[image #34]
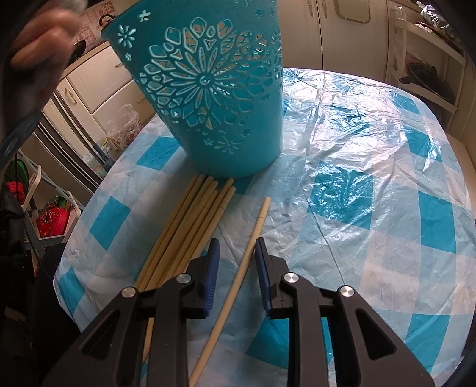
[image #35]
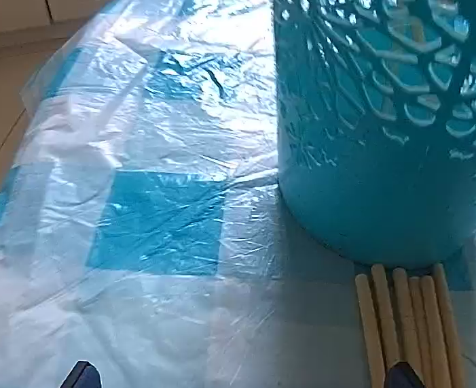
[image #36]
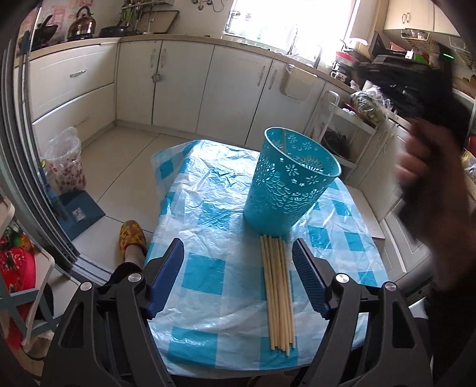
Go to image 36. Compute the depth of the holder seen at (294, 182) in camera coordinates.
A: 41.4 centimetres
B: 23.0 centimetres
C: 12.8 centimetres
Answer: B
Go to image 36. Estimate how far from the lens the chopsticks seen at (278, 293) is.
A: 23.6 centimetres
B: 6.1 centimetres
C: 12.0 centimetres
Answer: A
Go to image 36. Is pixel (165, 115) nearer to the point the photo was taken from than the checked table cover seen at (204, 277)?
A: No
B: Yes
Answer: A
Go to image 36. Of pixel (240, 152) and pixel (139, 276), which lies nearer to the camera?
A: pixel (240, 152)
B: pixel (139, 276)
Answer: B
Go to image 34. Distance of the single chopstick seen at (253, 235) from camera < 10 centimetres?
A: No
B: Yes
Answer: A
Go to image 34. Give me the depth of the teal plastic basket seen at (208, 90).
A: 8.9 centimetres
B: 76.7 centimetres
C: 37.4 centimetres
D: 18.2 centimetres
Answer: A
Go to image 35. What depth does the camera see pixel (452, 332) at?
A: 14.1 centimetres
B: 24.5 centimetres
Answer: A
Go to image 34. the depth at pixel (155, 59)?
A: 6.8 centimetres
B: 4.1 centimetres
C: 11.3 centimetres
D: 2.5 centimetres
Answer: A
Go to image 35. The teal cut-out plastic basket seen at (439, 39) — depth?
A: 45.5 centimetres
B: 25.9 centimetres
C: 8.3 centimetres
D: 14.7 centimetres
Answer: C
